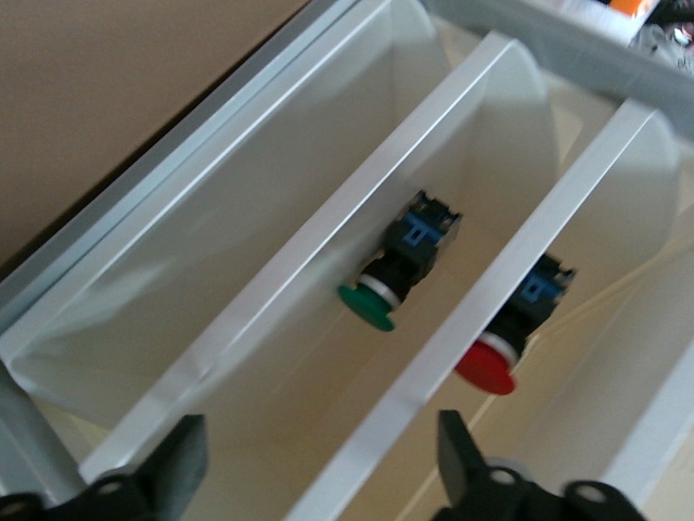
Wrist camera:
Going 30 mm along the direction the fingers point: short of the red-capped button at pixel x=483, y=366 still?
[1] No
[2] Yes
2
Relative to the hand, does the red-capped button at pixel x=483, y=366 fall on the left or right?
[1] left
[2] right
2
